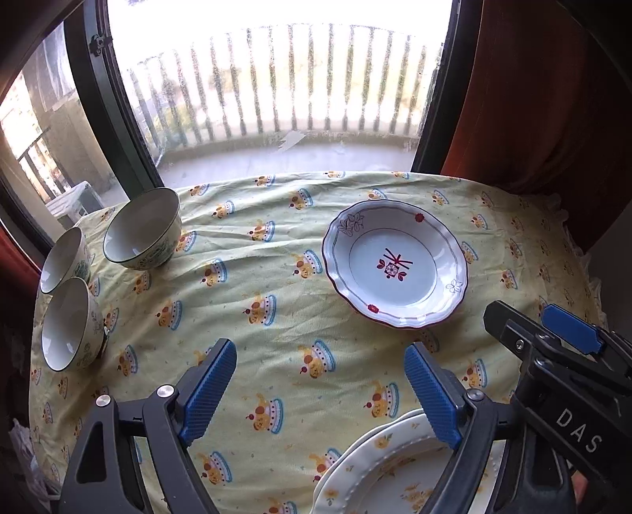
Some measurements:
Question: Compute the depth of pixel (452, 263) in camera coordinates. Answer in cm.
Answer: About 26.2 cm.

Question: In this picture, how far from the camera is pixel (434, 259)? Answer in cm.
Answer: Roughly 28.4 cm from the viewpoint.

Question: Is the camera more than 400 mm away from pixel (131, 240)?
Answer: No

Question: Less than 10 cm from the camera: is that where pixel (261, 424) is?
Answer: No

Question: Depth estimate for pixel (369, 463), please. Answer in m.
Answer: Depth: 0.149 m.

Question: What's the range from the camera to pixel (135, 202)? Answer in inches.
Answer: Somewhere near 10.3 in.

